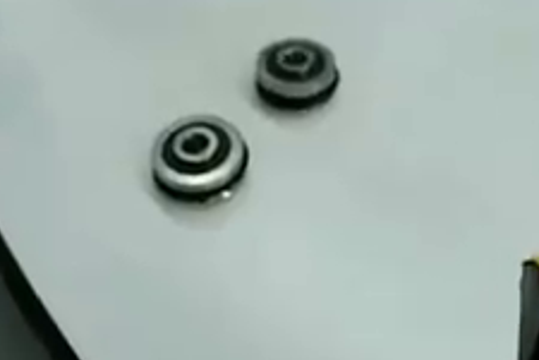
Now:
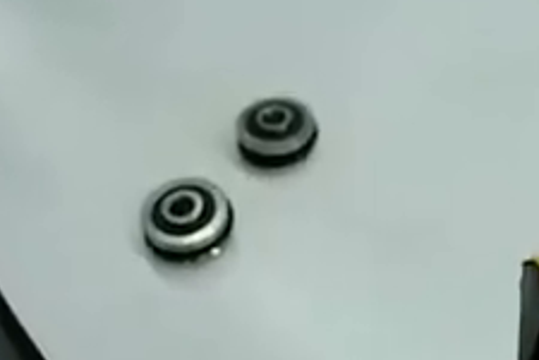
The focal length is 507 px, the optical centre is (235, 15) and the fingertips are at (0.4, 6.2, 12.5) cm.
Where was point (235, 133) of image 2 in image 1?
[254, 72]
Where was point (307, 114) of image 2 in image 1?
[329, 58]
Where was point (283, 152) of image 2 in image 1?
[303, 95]
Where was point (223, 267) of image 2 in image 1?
[234, 211]
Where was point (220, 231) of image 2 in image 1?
[232, 173]
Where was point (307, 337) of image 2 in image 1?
[318, 292]
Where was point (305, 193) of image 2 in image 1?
[321, 140]
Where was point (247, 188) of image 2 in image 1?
[264, 129]
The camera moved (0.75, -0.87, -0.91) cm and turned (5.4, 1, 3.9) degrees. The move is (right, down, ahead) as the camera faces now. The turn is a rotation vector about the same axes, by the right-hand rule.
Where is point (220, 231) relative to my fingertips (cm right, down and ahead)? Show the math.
In image 1: (232, 173)
Lens distortion: too large to triangulate
Estimated depth ≈ 21.5 cm
Right of the camera ≈ -0.7 cm
Down from the camera ≈ 9.8 cm
Offset = (right, down, depth) − fingertips = (-0.7, 9.8, 21.5) − (0.4, 6.2, 12.5) = (-1.1, 3.6, 9.0) cm
Between the fingers? no
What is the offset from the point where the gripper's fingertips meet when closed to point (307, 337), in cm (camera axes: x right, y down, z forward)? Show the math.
In image 1: (318, 292)
Lens distortion: large, but it mostly cancels out here
Without the rotation = (318, 292) rotated by (-5.4, -1, -3.9) degrees = (335, 350)
Parallax in x = 335 − 307 = 28 px
Pixels from centre = 335 − 235 = 100 px
Depth = (focal length × move right − pixels from centre × move ahead) / parallax = (507 × 0.75 − 100 × (-0.91)) / 28 = (380.25 − (-91)) / 28 = 471.25 / 28 = 16.8 cm
Right of the camera ≈ 2.8 cm
Down from the camera ≈ 12.5 cm
Offset = (right, down, depth) − fingertips = (2.8, 12.5, 16.8) − (0.4, 6.2, 12.5) = (2.4, 6.3, 4.3) cm
Between the fingers? no
